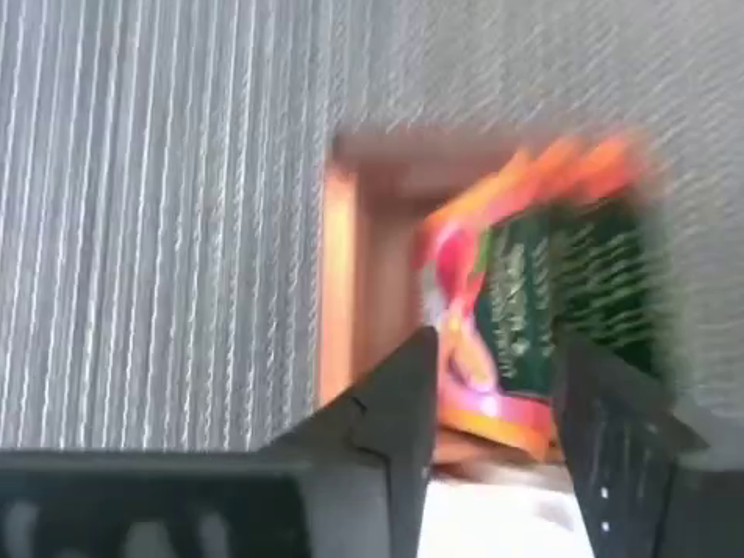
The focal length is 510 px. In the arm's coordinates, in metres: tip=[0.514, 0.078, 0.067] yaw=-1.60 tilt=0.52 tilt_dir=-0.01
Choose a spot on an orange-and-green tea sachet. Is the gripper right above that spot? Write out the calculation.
Orange-and-green tea sachet: at (535, 310)
Spot straight below the gripper: (490, 366)
Gap right in the picture ≈ 0.011 m
Gap up in the picture ≈ 0.013 m
Picture right, in the arm's axes = (cos(yaw), sin(yaw)) = (cos(-1.60), sin(-1.60)) = (-0.029, -1.000)
Picture up, in the arm's axes = (-sin(yaw), cos(yaw)) = (1.000, -0.029)
Move = gap right × picture right + gap up × picture up = 0.011 × (-0.029, -1.000) + 0.013 × (1.000, -0.029) = (0.013, -0.011) m
New position = tip + move = (0.514, 0.078) + (0.013, -0.011) = (0.527, 0.067) m
Length of the move = √(0.013² + (-0.011)²) = 0.017 m
Lined up (within 0.02 m)? 0.017 < 0.02, so yes
